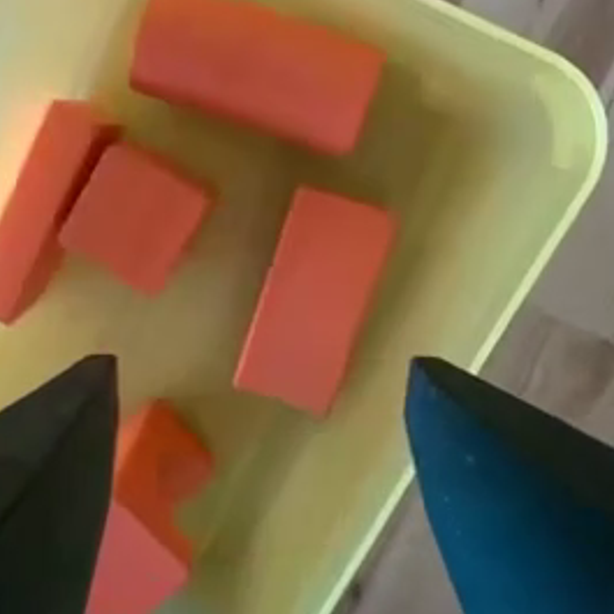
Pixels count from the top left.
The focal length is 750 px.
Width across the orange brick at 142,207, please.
3 centimeters
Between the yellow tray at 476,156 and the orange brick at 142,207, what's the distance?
10 centimeters
